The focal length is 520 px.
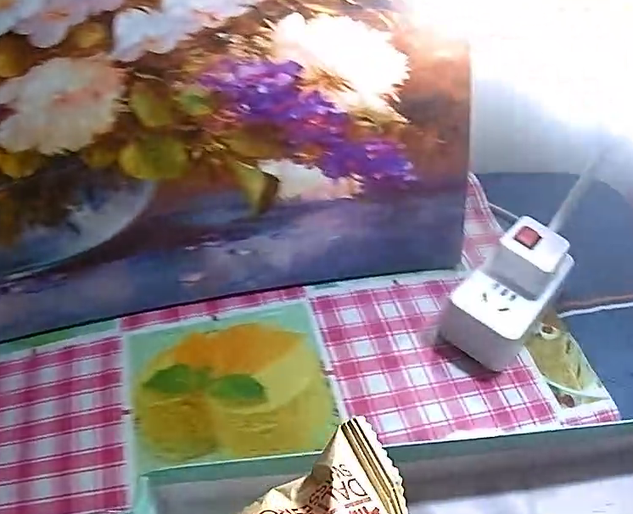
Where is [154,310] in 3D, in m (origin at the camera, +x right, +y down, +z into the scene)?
(-0.105, 0.033, 0.329)

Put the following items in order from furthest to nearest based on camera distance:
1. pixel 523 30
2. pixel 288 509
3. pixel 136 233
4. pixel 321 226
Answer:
pixel 523 30
pixel 321 226
pixel 136 233
pixel 288 509

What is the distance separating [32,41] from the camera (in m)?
0.24

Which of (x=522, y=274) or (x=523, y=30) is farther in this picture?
(x=523, y=30)

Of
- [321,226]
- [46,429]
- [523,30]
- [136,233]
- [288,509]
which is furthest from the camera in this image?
[523,30]

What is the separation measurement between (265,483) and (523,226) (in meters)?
0.22

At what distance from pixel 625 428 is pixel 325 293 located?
0.668ft

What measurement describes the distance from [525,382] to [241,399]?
17.1 centimetres

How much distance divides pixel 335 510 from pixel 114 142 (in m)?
0.24

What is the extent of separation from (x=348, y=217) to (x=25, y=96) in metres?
0.21

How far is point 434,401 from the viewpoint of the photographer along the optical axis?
0.28 meters

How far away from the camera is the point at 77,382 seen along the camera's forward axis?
284 millimetres

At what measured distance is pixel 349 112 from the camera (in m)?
0.30

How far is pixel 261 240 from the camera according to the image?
325 mm

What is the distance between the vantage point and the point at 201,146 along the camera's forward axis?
11.48 inches

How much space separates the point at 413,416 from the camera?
272mm

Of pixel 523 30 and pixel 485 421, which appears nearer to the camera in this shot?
pixel 485 421

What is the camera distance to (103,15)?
0.807ft

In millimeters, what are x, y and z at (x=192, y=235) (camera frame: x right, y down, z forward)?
(-74, -15, 313)

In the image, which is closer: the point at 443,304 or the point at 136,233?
the point at 136,233

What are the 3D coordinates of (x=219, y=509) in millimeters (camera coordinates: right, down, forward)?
(-46, 120, 226)

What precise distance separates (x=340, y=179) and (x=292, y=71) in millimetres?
73

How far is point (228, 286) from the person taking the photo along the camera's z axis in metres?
0.33
